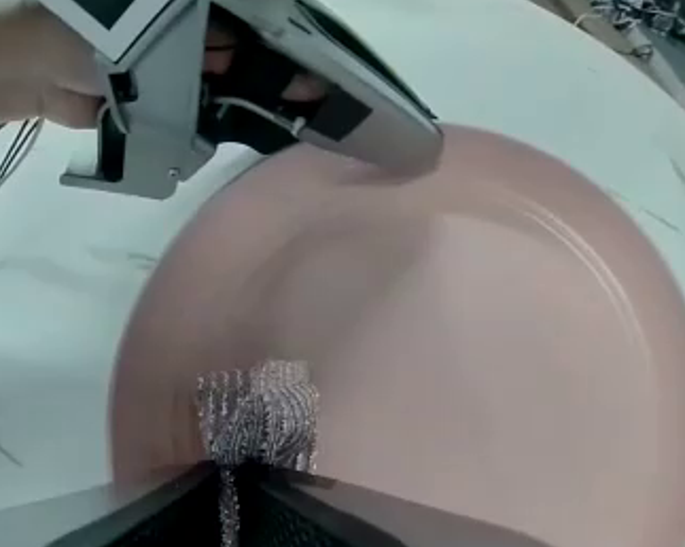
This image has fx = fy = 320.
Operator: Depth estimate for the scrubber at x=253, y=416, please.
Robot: 102 mm.
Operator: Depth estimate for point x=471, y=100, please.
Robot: 232 mm.
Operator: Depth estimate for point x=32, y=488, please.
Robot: 94 mm.
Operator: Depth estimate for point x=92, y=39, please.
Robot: 61 mm.
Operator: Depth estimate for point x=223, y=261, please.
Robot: 141 mm.
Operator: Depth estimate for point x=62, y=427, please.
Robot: 113 mm.
